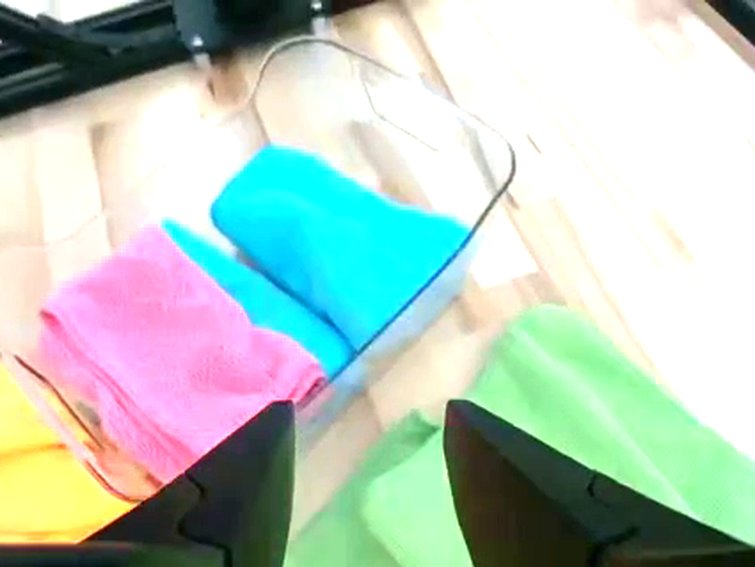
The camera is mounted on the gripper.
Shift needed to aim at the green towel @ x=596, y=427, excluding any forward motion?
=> 139 millimeters right / 109 millimeters down
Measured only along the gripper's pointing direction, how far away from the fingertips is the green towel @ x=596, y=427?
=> around 180 millimeters
